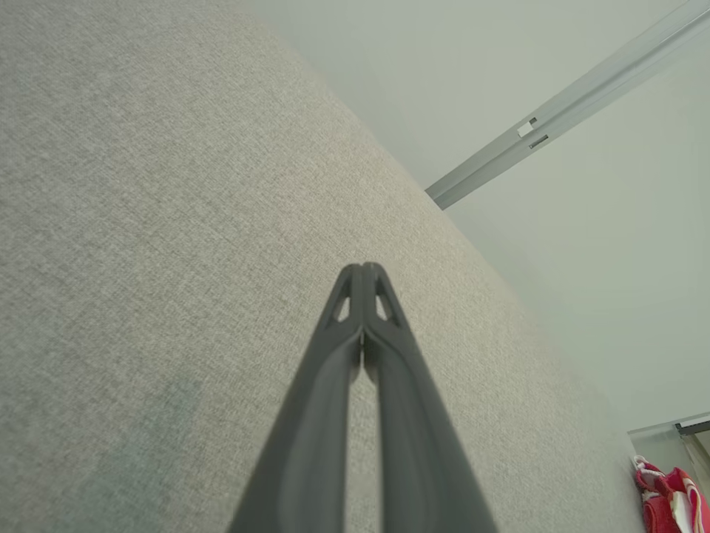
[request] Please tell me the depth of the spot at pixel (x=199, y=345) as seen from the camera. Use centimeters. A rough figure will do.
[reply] 15
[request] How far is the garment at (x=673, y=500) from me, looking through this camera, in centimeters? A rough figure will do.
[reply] 42
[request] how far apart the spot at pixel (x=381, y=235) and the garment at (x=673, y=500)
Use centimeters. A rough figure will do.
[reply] 49
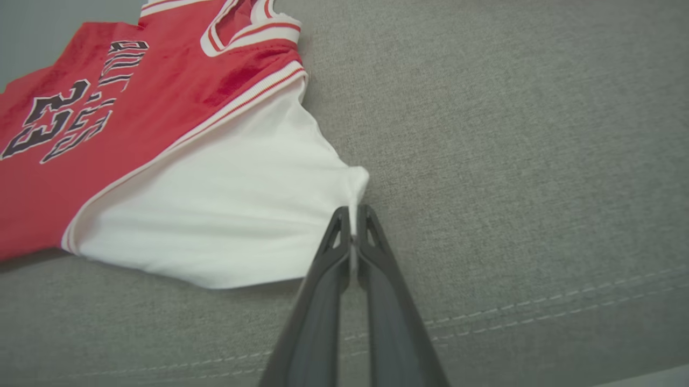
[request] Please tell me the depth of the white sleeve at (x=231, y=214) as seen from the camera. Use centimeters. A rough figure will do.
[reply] 13
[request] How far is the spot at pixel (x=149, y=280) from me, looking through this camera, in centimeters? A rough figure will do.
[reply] 13
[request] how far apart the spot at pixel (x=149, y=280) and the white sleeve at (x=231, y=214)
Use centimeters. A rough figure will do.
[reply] 5
